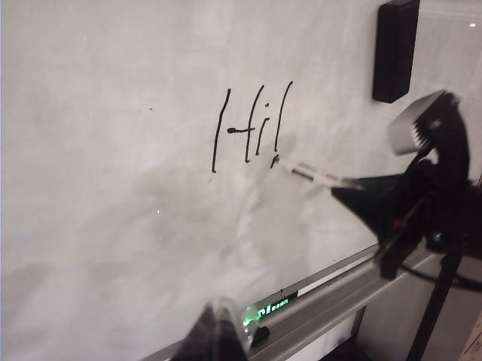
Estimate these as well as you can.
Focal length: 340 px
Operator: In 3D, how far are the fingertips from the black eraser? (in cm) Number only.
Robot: 42.5
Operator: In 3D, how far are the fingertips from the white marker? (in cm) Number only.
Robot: 29.1
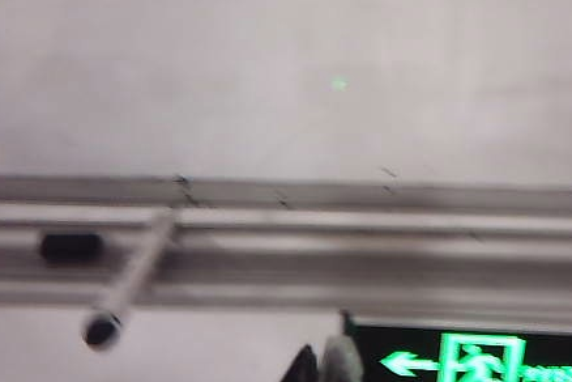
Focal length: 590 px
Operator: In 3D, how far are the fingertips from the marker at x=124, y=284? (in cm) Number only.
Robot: 24.2
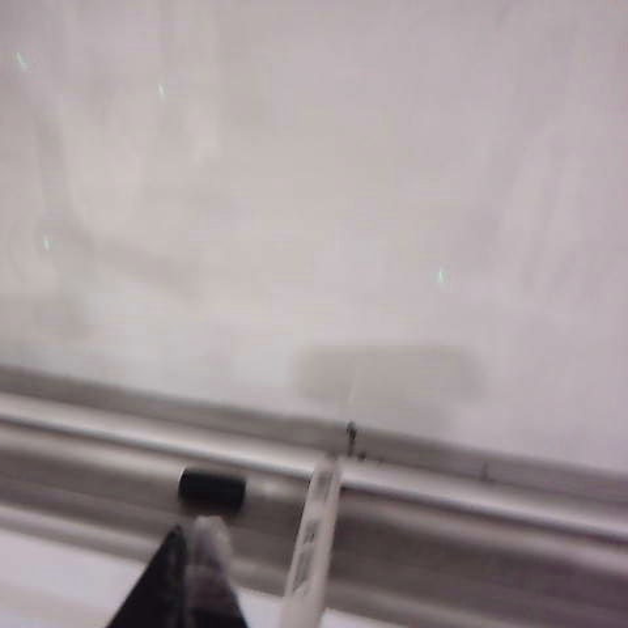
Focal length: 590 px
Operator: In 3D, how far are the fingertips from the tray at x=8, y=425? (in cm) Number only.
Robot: 29.4
